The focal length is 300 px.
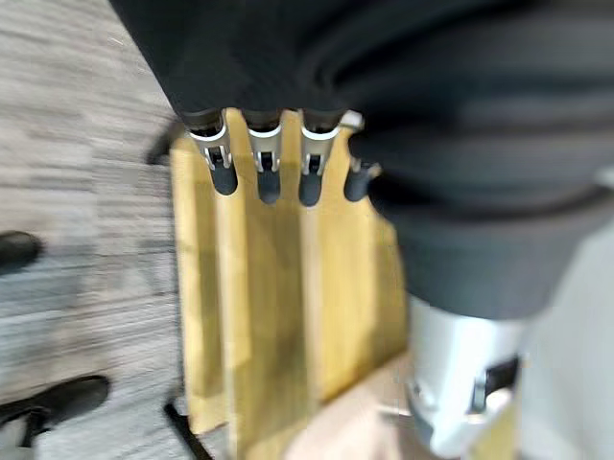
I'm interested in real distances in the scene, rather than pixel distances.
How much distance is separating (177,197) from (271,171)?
420 millimetres

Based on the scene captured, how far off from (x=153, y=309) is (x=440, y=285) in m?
0.61

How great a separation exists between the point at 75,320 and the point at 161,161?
307 millimetres

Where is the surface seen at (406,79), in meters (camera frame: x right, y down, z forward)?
(0.015, -0.028, 0.049)

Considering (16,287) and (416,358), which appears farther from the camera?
(16,287)

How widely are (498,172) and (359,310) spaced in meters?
0.24

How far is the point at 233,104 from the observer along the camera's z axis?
7.2 cm

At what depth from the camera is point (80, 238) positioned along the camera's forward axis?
0.50 meters

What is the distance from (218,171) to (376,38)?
0.386 ft

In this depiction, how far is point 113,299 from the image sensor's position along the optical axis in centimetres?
52.6

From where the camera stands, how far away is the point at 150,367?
0.56 m

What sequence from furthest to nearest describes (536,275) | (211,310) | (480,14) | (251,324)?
(211,310) → (251,324) → (536,275) → (480,14)

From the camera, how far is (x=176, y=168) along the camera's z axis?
0.51 m

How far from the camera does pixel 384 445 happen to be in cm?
26.7

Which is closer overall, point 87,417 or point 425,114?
point 425,114

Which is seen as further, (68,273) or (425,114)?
(68,273)

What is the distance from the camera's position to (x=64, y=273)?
1.601ft

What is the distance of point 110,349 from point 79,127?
380mm

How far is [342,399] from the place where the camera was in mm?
254

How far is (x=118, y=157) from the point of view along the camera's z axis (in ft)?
1.72

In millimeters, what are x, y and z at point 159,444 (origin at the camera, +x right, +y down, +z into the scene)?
(-293, 374, 569)

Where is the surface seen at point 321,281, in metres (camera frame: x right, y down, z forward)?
(0.007, 0.028, 0.249)

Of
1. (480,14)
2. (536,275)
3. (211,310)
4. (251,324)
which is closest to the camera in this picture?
(480,14)
